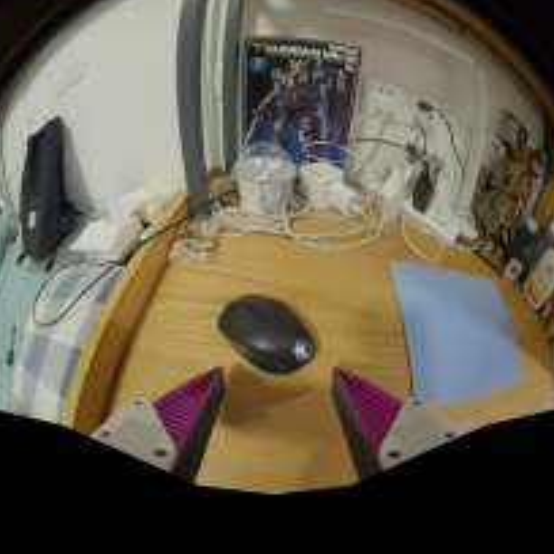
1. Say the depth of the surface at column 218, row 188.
It's 0.388 m away.
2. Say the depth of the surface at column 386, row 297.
It's 0.281 m away.
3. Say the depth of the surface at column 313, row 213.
It's 0.392 m away.
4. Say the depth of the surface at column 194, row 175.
It's 0.299 m away.
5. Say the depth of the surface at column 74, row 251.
It's 0.364 m away.
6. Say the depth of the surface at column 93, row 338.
It's 0.174 m away.
